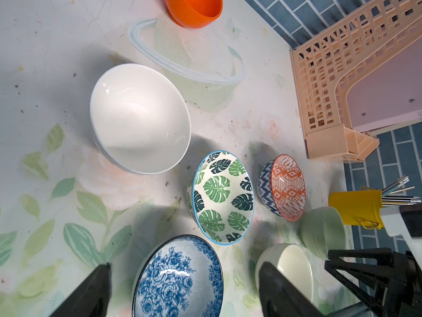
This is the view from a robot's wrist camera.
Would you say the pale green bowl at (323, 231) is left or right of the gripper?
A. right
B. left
A
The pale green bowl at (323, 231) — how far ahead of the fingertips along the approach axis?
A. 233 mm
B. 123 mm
A
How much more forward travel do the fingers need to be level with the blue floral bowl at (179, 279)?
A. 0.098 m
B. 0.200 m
A
